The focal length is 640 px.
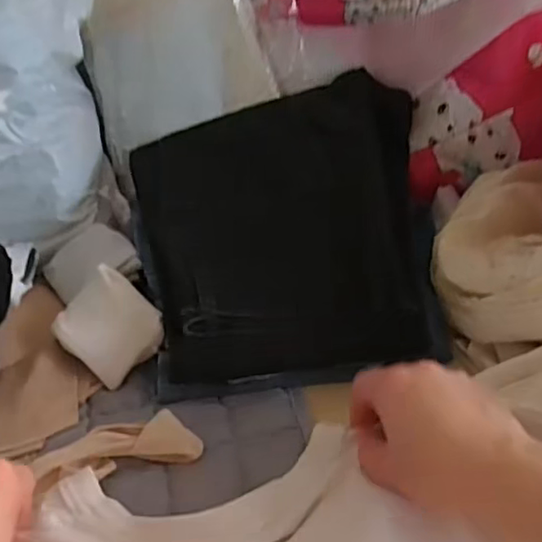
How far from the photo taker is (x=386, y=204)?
20.98 inches

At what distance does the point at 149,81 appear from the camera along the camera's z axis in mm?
687

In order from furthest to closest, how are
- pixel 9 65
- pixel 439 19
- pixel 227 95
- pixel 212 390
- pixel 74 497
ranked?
pixel 227 95 → pixel 439 19 → pixel 9 65 → pixel 212 390 → pixel 74 497

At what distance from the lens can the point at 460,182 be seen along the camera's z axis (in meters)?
0.622

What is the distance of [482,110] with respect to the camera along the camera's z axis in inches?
23.55

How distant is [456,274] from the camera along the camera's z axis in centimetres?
50.6

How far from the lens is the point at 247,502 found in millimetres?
383

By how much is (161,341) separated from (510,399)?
253 mm

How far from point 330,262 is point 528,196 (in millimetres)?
216

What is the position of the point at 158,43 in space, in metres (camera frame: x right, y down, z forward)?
(-0.118, -0.239, 0.676)

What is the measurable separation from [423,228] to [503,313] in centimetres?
13.2

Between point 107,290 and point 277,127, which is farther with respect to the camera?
point 277,127

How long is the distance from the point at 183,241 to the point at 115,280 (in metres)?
0.061

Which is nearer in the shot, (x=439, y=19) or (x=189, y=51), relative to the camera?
(x=439, y=19)

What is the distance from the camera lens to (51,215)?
571 mm

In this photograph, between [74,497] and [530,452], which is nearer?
[530,452]

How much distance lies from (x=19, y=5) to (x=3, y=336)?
0.268 metres

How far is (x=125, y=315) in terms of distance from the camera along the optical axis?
1.558ft

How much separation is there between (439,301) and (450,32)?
24.7 cm

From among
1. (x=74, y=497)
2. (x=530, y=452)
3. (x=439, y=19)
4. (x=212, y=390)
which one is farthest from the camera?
(x=439, y=19)

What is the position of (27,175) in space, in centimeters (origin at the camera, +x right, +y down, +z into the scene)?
(-21.3, -8.3, 55.7)

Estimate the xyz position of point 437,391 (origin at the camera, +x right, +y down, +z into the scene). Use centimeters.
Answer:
(9.2, 6.6, 35.1)

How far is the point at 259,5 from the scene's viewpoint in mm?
728
